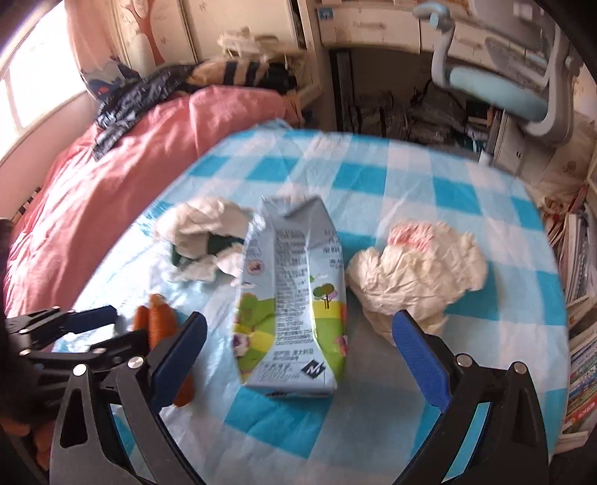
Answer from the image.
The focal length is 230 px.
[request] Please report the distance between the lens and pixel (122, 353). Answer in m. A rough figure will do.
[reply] approximately 0.10 m
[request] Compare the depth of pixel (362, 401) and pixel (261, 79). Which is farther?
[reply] pixel (261, 79)
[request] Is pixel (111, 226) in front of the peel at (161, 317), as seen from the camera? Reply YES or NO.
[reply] NO
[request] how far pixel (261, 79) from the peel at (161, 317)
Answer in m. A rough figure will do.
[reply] approximately 0.69 m
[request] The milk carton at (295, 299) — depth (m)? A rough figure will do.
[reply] approximately 0.12 m
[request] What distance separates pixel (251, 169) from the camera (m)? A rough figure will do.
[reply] approximately 0.28 m
